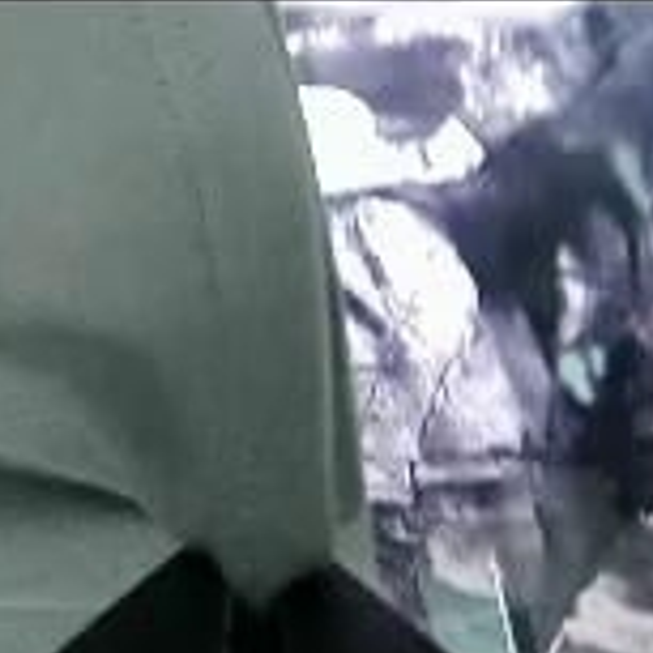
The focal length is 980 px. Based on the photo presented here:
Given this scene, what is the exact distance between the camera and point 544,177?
0.212 meters

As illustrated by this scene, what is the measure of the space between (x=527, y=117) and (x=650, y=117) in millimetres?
24

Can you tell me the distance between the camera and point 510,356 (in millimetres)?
230

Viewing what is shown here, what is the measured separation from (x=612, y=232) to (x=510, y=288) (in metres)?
0.024

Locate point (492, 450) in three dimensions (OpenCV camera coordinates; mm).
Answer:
(40, 30, 242)

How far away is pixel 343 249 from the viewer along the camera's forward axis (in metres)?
0.218

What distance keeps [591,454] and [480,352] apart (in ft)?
0.132

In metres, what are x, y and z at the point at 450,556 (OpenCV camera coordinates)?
(0.032, 0.060, 0.257)

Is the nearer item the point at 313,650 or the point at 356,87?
the point at 313,650

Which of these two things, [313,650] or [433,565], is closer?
[313,650]

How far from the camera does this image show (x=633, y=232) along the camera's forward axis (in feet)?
0.714

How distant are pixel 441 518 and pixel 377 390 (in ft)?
0.137

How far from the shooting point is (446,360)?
23.0cm

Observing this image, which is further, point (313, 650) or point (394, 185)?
point (394, 185)

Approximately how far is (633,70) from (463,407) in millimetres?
81

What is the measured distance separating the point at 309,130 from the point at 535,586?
136mm

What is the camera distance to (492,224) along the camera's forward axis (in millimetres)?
216

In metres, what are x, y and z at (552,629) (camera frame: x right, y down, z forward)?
(0.062, 0.083, 0.268)

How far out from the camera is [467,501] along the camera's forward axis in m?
0.249

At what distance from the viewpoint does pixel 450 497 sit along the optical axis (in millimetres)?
248

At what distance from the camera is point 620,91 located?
20.5 centimetres
